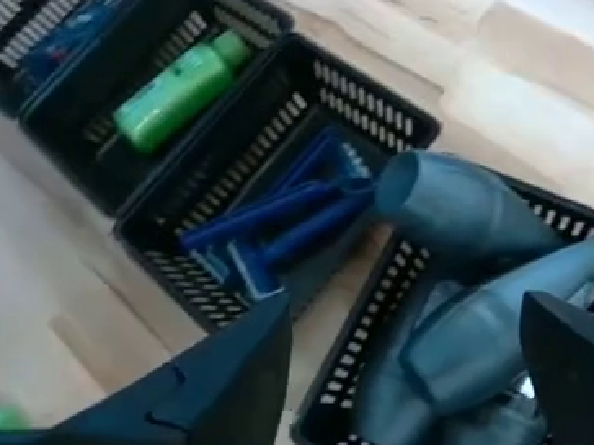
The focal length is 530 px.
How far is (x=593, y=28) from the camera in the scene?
312 millimetres

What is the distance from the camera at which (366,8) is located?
0.370m

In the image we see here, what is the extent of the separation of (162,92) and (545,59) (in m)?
0.245

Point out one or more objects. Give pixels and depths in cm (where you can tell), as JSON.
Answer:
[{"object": "end bin", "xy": [567, 243]}, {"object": "bright green tube", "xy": [178, 90], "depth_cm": 35.9}]

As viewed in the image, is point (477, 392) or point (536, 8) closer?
point (477, 392)

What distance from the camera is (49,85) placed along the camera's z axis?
357mm

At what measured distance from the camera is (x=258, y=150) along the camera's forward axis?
343 millimetres

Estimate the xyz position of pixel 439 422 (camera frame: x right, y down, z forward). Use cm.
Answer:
(6.6, 9.2, 23.6)

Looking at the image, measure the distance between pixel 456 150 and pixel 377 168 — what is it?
0.049 m

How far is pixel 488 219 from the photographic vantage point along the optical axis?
0.216 m

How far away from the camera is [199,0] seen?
1.263ft

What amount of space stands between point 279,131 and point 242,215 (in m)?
0.065

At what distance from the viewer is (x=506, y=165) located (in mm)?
301

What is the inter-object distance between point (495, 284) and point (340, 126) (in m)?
0.165

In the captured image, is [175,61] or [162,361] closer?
[162,361]

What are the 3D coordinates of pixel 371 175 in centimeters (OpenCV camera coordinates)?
(4.5, -2.8, 31.8)

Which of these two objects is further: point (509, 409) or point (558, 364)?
point (509, 409)

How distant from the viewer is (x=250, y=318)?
0.307ft
